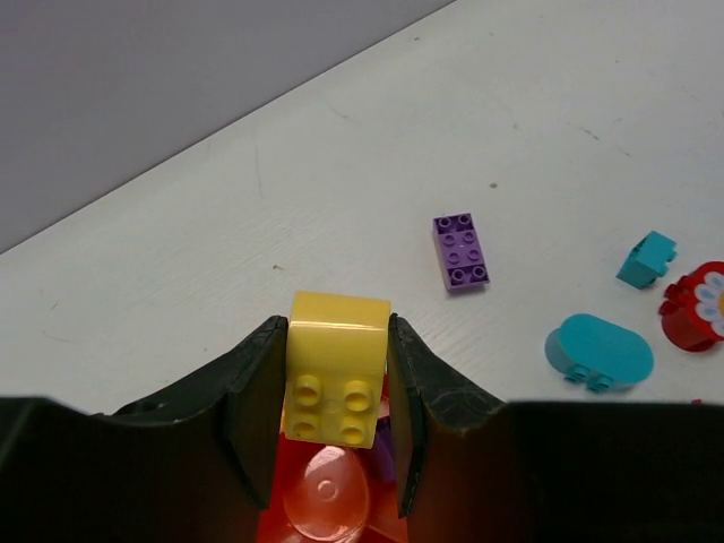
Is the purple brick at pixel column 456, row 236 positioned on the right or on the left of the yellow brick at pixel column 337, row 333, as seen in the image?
Right.
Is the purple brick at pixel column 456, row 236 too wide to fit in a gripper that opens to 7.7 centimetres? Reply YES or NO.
NO.
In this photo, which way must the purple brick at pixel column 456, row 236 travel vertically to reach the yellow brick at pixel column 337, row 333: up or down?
Down.
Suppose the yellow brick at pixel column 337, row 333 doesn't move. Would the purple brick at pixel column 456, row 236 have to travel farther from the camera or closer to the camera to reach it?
Closer.
